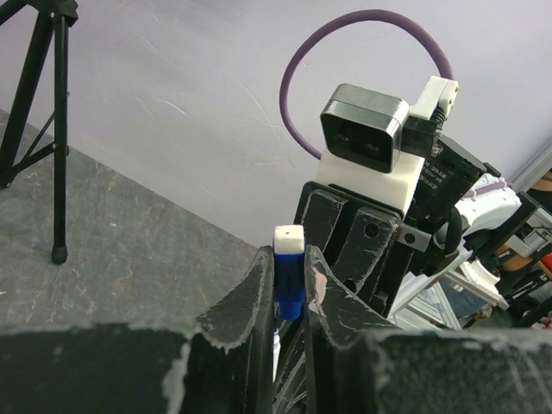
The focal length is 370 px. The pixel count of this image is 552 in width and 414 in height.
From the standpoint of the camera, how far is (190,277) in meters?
0.634

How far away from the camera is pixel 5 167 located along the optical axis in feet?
1.762

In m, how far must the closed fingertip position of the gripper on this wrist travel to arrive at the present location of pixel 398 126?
0.091

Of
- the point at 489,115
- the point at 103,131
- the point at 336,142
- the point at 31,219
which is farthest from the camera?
the point at 103,131

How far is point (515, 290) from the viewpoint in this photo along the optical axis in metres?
3.899

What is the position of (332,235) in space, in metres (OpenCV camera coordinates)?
(0.032, 0.016, 0.211)

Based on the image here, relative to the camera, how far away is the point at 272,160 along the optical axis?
755 mm

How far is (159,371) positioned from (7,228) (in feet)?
1.965

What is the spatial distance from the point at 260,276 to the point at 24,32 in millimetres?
800

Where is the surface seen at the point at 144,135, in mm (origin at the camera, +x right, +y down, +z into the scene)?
(-259, -141, 750)

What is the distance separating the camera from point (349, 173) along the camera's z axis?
0.225 m

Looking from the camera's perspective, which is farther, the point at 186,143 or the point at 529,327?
the point at 529,327

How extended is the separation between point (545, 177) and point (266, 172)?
26.28 inches

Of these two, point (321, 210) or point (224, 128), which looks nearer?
point (321, 210)

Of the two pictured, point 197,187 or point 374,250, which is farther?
point 197,187

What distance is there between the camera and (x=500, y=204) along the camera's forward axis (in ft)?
1.390

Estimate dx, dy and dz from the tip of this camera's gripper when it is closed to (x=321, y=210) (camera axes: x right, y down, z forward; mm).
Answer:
(20, -17, 64)

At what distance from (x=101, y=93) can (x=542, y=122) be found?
2.766ft

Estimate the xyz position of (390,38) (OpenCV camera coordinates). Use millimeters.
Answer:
(200, -295, 640)

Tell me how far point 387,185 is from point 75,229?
0.520 m

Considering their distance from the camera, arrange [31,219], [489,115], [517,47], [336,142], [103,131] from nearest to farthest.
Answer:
[336,142] < [31,219] < [517,47] < [489,115] < [103,131]

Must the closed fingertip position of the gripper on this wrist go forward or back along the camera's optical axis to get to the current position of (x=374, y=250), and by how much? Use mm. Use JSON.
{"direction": "forward", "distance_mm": 48}

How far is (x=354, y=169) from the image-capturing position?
223mm

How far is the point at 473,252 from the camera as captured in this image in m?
0.523

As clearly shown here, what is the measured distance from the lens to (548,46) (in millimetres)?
627

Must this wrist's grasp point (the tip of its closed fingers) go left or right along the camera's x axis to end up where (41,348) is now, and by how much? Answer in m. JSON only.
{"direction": "left", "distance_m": 0.026}

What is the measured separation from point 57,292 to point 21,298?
39 mm
